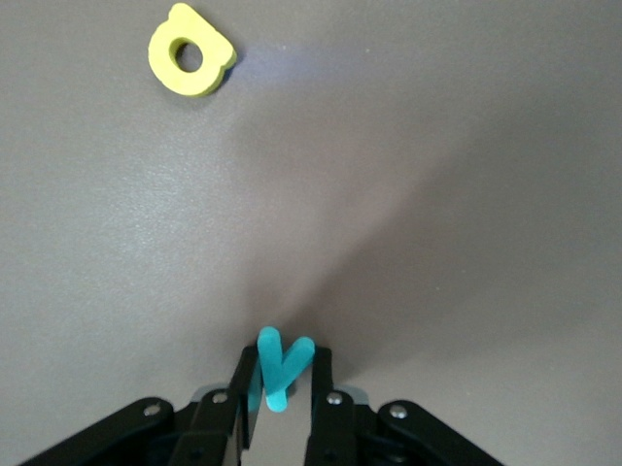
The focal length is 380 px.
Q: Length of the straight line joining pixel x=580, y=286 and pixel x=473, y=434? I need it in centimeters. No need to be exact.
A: 8 centimeters.
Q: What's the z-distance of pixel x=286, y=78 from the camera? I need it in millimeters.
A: 133 millimeters.
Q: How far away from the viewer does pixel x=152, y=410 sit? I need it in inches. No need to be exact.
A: 4 inches.
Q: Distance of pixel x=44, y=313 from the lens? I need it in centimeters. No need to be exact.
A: 16 centimeters.
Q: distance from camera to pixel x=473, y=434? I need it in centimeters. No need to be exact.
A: 16 centimeters.
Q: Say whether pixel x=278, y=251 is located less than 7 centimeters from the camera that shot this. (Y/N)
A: N.
